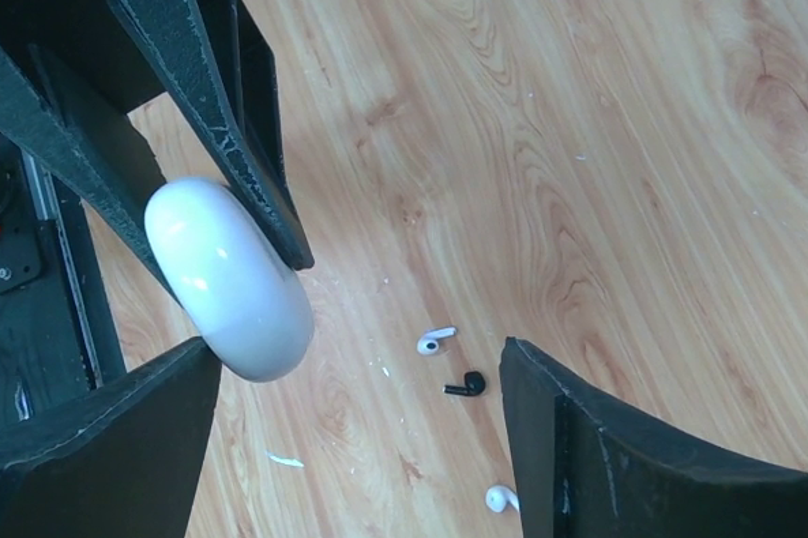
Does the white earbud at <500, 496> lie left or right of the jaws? right
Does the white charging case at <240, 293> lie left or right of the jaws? left
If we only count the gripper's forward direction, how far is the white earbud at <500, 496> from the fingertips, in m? 0.066
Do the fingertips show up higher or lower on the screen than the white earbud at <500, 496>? higher
